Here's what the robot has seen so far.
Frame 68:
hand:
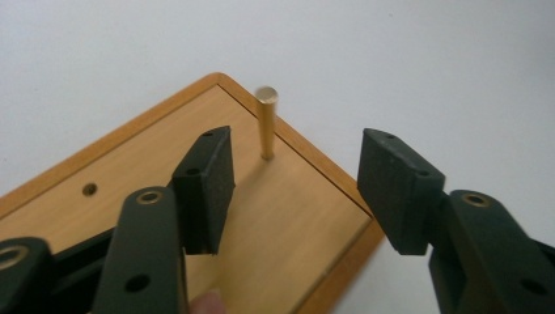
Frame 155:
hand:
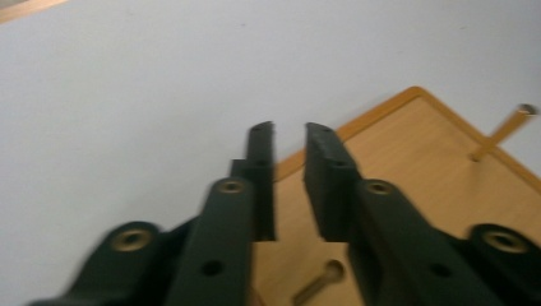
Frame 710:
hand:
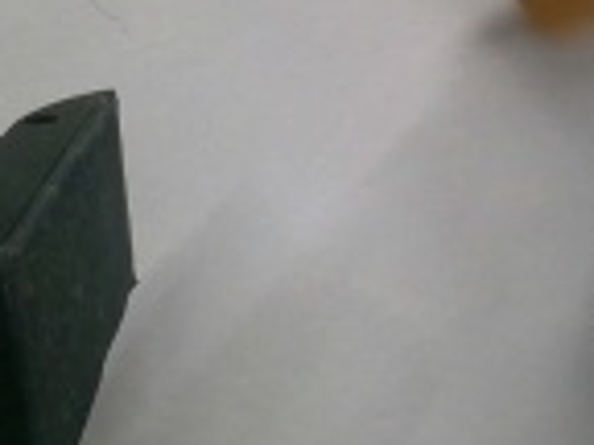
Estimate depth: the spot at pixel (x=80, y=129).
9.1 cm
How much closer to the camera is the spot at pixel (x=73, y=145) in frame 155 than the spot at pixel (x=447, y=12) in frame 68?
6.3 cm
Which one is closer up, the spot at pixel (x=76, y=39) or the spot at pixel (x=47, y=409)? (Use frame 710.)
the spot at pixel (x=47, y=409)
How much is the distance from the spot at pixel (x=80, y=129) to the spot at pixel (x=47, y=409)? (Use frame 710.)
2.9 cm
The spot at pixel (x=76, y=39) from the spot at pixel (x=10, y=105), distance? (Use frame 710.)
1.6 cm
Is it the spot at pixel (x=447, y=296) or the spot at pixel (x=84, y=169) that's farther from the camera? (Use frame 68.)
the spot at pixel (x=84, y=169)
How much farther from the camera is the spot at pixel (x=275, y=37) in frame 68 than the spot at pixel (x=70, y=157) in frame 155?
3.8 cm
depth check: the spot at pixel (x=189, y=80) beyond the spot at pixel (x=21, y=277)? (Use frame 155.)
yep
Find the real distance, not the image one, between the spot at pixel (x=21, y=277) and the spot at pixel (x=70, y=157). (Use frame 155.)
6.7 cm
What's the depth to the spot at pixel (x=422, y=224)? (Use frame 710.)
13.4 cm
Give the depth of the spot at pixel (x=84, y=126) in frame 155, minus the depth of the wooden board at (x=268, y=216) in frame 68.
6.2 cm
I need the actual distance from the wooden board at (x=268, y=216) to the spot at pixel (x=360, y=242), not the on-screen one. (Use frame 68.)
3.9 cm
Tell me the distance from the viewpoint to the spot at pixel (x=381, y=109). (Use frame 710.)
14.3 cm
